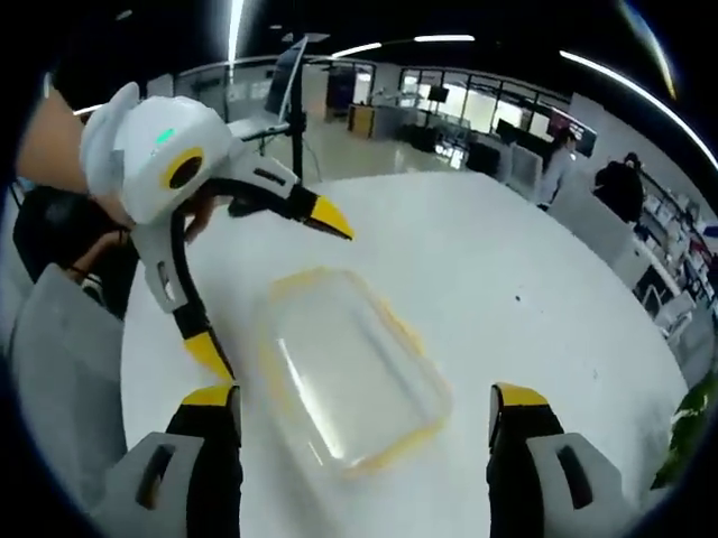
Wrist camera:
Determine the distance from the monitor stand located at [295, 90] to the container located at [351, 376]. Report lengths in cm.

70.8 centimetres

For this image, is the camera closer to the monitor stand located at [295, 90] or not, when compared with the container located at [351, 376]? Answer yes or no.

No

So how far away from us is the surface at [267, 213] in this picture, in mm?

443 millimetres

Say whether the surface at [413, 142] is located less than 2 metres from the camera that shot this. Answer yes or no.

No

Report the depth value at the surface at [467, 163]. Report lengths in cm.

319.0 centimetres

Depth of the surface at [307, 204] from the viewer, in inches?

6.9 inches

